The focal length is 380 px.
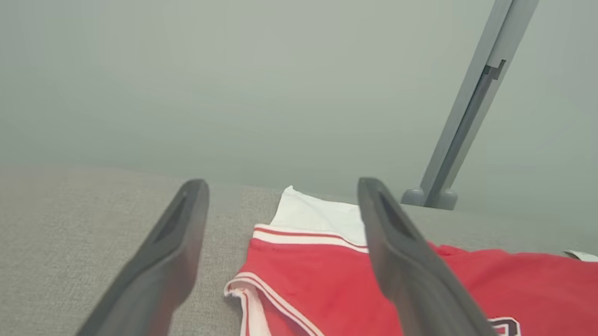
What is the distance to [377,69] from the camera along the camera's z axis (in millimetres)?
622

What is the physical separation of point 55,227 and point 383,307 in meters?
0.26

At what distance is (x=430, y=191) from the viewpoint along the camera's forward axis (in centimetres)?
76.4

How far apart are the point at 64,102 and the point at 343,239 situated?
52.7cm

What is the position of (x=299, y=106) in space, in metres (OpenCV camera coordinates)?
(0.001, -0.105, 0.641)

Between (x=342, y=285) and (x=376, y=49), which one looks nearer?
(x=342, y=285)

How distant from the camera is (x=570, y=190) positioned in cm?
78.5

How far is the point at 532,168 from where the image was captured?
0.76 metres

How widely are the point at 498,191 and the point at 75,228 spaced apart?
76.2 cm

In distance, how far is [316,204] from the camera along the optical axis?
0.40 meters

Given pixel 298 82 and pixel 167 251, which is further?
pixel 298 82

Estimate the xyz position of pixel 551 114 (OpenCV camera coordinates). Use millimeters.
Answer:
(468, -98, 697)

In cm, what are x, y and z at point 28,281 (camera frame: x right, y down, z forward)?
(-18.1, 7.6, 24.4)

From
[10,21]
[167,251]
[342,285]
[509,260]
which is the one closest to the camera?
[167,251]

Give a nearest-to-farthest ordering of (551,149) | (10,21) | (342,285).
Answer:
1. (342,285)
2. (10,21)
3. (551,149)

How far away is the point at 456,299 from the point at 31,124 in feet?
2.37

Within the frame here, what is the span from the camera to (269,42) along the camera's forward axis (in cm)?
58.4

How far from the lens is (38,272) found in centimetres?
25.2

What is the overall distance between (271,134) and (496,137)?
1.392ft

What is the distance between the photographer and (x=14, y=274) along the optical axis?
0.810ft

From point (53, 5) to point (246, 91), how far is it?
0.999 ft

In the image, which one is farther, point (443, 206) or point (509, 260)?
point (443, 206)

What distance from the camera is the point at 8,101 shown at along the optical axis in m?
0.59
